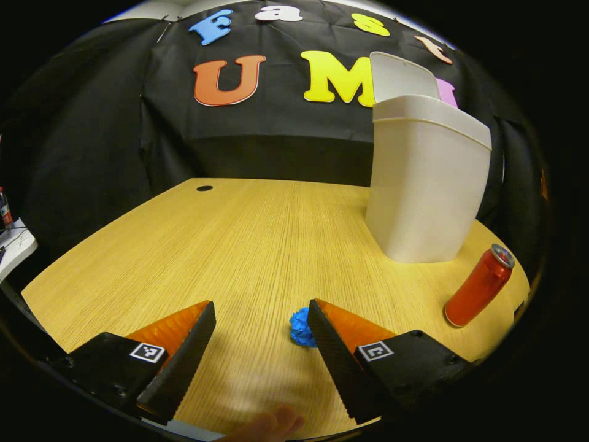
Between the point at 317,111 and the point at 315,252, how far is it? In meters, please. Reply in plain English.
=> Between the point at 315,252 and the point at 317,111, the distance is 0.555 m.
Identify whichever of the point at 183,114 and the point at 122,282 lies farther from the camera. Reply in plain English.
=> As for the point at 183,114 and the point at 122,282, the farther away is the point at 183,114.
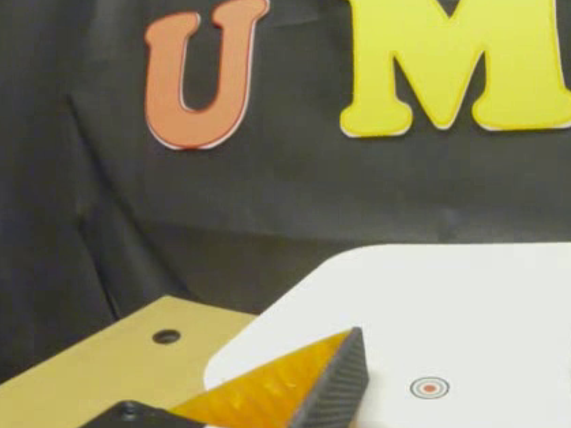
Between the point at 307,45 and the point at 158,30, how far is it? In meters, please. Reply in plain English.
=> Between the point at 158,30 and the point at 307,45, the distance is 0.394 m.
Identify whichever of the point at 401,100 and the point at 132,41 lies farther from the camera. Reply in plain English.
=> As for the point at 401,100 and the point at 132,41, the farther away is the point at 132,41.
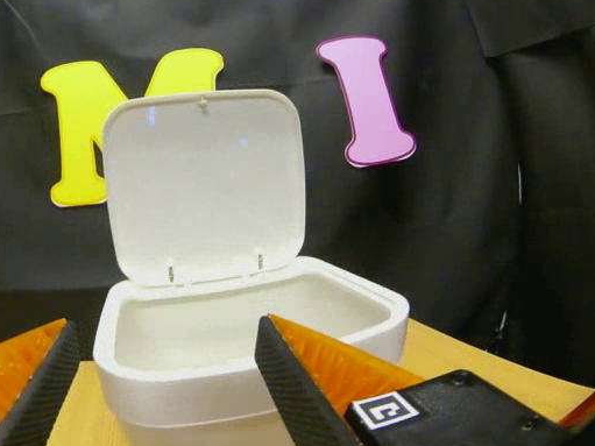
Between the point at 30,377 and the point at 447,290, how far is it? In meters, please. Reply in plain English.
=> Between the point at 447,290 and the point at 30,377, the distance is 0.856 m.
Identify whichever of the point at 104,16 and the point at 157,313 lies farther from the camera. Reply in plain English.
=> As for the point at 104,16 and the point at 157,313, the farther away is the point at 104,16.
